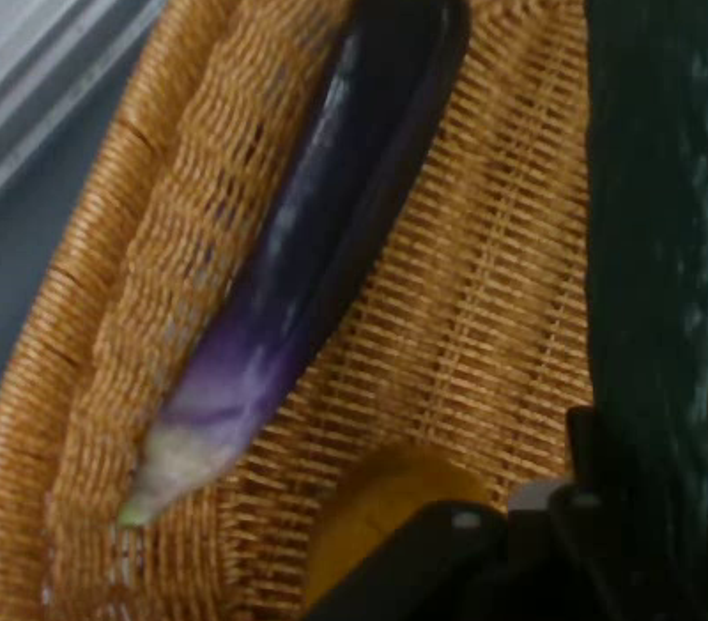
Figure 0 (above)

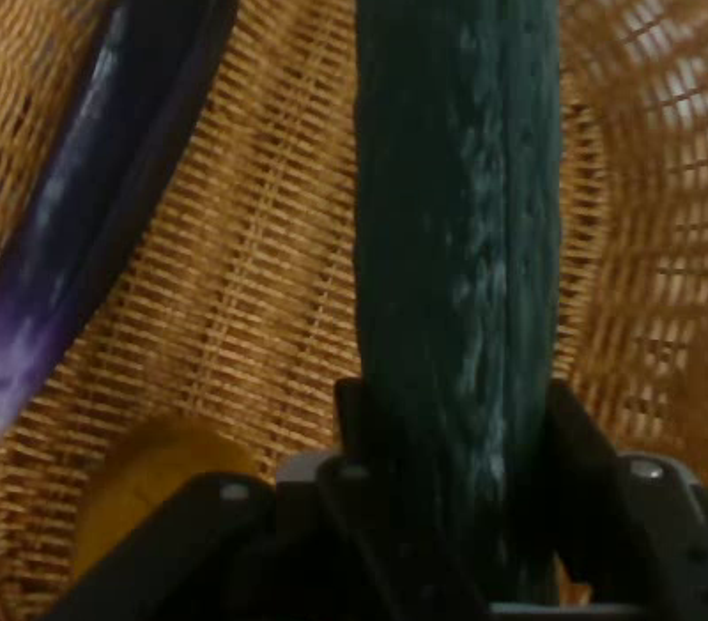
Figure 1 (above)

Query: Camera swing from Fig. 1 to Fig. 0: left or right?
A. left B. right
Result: A.
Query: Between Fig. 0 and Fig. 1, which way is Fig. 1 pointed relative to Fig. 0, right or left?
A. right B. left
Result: A.
